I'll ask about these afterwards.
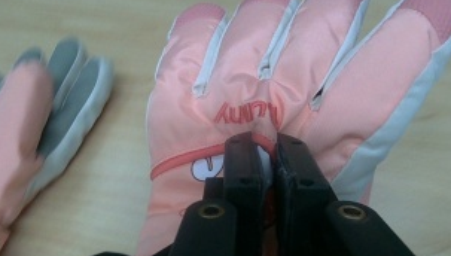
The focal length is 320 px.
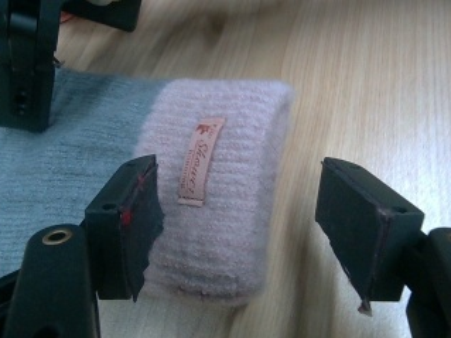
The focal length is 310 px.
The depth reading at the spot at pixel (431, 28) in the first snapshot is 11.1 centimetres.
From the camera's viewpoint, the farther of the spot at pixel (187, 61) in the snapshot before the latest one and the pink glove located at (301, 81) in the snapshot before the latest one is the spot at pixel (187, 61) in the snapshot before the latest one.
